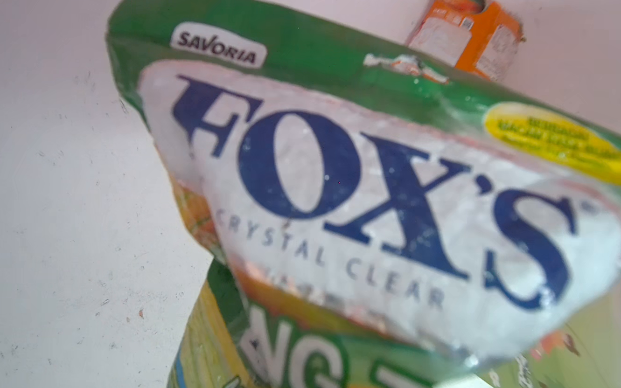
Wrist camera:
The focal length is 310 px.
1. Which is nearer to the camera, would you say: the point at pixel [468, 35] or the spot at [227, 82]?
The spot at [227, 82].
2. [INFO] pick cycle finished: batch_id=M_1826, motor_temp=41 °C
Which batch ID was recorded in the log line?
The log line recorded batch ID M_1826.
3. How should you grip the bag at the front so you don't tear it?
Gently, with a wide, even grip.
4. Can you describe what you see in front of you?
A shiny green and white bag with large dark blue lettering fills most of the view, tilted and slightly blurry. Behind it, a small orange and white item sits near the top edge, and part of another green and yellow item shows below. The surface around them is plain and pale.
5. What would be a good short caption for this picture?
Close-up of a Fox's Crystal Clear bag
